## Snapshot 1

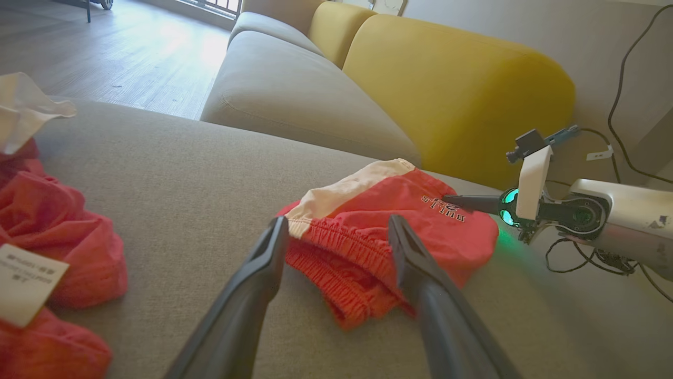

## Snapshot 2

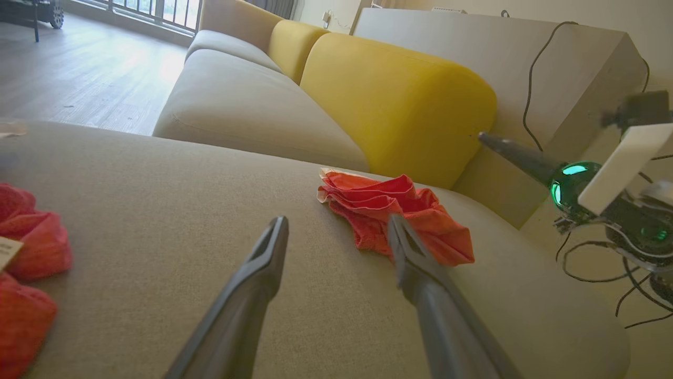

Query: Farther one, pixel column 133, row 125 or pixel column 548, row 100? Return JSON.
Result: {"result": "pixel column 133, row 125"}
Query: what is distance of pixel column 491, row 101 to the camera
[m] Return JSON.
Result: {"result_m": 0.746}
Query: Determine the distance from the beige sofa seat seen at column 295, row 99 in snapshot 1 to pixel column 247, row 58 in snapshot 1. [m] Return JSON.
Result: {"result_m": 0.322}
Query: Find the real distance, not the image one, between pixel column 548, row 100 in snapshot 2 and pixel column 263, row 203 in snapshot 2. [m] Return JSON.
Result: {"result_m": 0.806}
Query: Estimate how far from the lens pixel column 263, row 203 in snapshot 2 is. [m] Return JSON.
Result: {"result_m": 0.319}
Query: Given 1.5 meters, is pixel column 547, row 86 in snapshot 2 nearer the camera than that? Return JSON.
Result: {"result": true}
